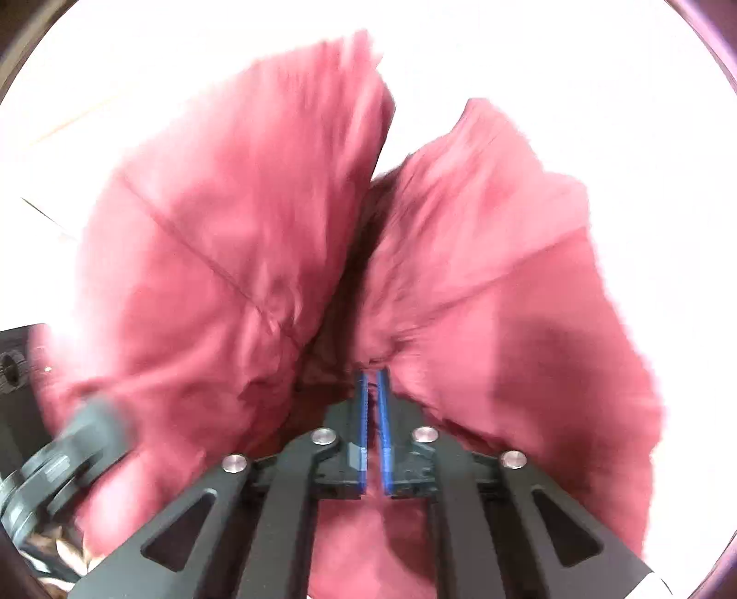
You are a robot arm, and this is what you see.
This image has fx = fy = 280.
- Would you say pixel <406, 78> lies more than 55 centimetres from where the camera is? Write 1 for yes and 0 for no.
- 0
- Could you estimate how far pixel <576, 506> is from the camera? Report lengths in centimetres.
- The camera is 4.3 centimetres from pixel <576, 506>.
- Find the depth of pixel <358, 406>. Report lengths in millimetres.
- About 95 millimetres from the camera.
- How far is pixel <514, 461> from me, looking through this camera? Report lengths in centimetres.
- Roughly 6.3 centimetres from the viewpoint.
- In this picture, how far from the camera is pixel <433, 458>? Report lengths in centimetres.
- 6.8 centimetres.
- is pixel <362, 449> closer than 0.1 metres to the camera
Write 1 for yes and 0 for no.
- 1
